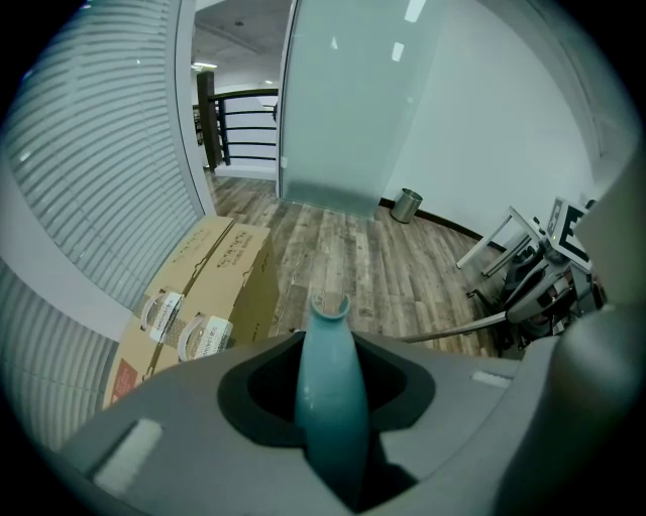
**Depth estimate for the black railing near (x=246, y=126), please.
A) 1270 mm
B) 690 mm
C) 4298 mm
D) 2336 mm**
A

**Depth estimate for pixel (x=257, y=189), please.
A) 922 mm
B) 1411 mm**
B

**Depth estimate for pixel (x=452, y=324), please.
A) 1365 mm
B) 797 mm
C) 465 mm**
B

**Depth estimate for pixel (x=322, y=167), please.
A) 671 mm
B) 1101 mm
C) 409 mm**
B

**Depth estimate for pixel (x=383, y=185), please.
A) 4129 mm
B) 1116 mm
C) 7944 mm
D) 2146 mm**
B

